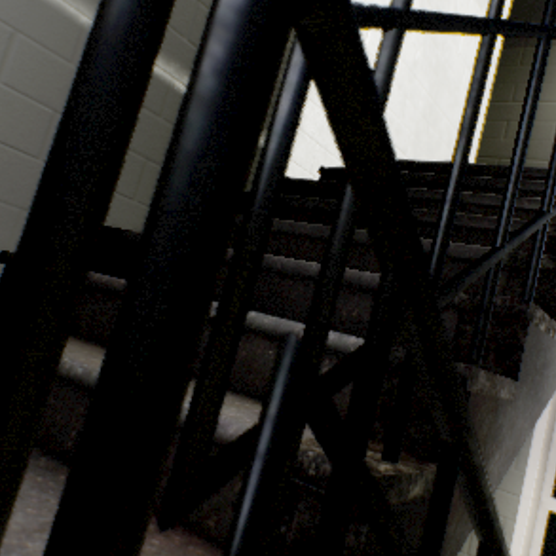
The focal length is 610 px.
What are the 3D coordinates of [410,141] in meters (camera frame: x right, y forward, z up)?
(0.90, 3.99, 0.93)

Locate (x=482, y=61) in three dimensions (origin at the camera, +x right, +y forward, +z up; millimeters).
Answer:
(348, 986, 366)

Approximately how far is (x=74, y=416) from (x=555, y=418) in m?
4.04

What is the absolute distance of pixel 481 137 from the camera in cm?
497

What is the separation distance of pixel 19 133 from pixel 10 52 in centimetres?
24

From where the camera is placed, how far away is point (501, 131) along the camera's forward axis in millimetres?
4875

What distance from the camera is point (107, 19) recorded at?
1.40 feet

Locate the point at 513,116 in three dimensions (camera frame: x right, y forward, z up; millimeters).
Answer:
(1960, 4848, 1344)

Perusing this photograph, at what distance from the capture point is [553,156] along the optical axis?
1476 mm

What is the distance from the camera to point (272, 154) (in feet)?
1.94

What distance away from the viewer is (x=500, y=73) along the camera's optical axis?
5.00 m

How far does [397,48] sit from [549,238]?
1.37m

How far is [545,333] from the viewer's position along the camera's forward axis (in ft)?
4.72

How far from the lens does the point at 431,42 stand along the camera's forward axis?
13.1 ft

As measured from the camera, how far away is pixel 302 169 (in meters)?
3.09

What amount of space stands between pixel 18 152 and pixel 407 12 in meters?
1.52
